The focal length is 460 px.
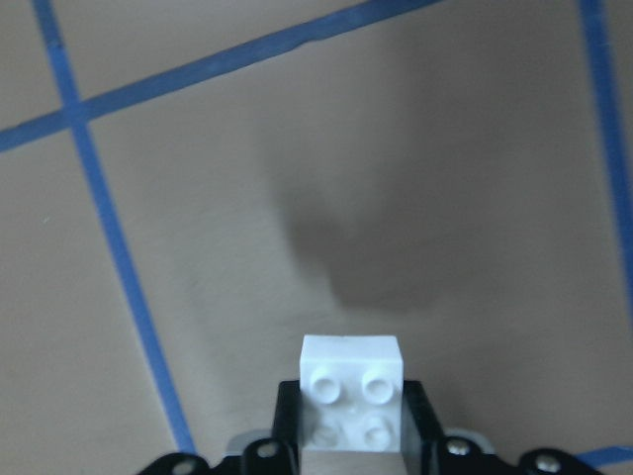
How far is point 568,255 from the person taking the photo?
0.712 ft

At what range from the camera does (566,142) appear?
20.9 centimetres

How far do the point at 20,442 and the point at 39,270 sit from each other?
105 mm

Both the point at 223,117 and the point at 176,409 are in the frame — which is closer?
the point at 223,117

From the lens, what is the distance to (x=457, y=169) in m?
0.215

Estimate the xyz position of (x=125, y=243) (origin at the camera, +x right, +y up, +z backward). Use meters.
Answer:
(-0.100, -0.002, -0.236)

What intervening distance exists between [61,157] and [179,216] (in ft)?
0.218

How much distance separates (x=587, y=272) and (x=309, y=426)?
157 millimetres

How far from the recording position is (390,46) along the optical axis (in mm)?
209

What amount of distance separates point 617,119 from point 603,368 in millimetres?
119

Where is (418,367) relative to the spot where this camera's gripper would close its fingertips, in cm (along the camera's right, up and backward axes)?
(3.8, -0.7, -7.2)

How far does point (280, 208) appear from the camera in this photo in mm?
226

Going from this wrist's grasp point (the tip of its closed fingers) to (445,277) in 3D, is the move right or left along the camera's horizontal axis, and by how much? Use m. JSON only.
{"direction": "right", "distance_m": 0.049}

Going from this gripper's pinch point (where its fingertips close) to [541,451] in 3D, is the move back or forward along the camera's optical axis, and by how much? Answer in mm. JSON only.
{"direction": "back", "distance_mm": 54}

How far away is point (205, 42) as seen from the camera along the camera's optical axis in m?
0.216

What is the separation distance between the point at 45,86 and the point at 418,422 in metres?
0.228

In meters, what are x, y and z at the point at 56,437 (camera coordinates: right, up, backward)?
(-0.149, -0.113, -0.259)

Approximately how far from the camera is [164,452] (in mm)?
254

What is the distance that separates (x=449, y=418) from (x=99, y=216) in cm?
20.7

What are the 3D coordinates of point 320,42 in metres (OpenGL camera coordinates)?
(0.001, 0.091, -0.211)

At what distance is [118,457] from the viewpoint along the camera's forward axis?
0.844 ft

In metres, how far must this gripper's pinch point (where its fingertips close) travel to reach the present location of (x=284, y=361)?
0.084

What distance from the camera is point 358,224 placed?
0.224 m

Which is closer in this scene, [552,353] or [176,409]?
[552,353]

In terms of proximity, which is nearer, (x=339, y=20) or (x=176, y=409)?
(x=339, y=20)
